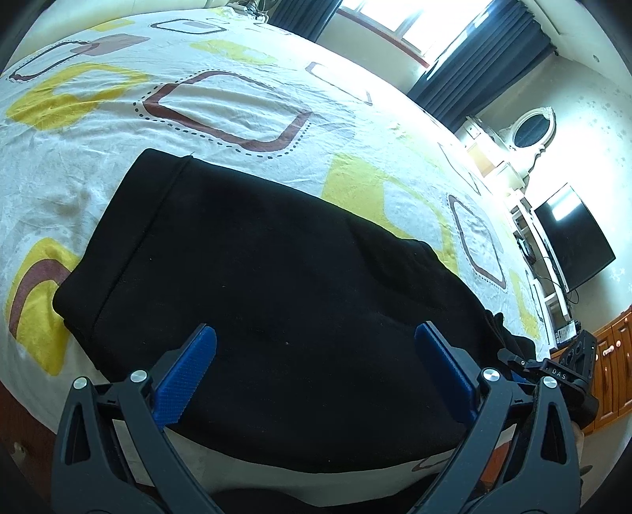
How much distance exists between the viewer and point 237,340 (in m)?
0.120

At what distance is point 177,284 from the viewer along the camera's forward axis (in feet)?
0.390

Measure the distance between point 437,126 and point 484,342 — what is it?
134.1cm

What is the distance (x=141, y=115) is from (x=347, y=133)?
1.056 feet

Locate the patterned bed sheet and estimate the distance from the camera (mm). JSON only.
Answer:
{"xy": [221, 103], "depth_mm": 265}

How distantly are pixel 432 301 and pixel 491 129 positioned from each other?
3386 mm

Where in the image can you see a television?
[573, 237]

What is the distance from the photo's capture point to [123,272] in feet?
0.337

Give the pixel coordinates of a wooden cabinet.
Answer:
[616,356]

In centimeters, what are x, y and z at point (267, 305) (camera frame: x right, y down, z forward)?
(-2.8, 3.0, 13.9)

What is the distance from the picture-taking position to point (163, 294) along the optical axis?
0.112m

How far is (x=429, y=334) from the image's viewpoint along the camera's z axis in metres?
0.091

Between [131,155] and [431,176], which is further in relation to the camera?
[431,176]

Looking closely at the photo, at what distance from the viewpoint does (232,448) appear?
92 mm

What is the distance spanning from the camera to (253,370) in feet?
0.378

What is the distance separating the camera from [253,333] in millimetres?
126

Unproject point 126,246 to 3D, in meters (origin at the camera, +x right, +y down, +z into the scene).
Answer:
(-0.109, -0.005, 0.109)

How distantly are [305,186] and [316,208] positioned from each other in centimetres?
6.4

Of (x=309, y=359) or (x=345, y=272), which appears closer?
(x=309, y=359)

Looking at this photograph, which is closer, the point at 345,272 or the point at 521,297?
the point at 345,272
